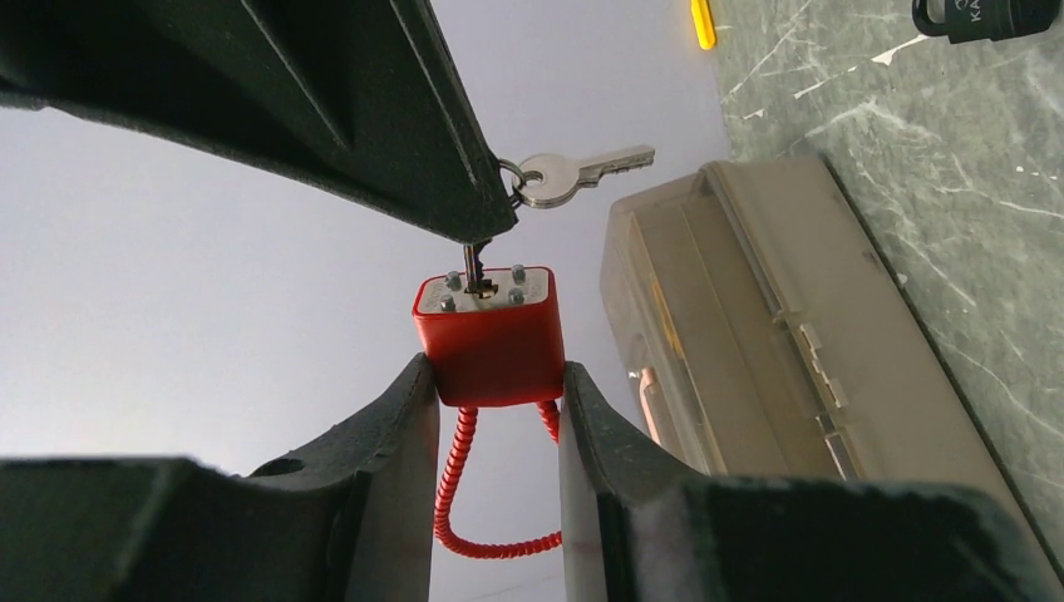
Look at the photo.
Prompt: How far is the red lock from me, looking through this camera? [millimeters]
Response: Around 126 mm

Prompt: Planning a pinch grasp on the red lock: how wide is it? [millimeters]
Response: Around 32 mm

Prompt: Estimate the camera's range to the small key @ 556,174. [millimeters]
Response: Around 122 mm

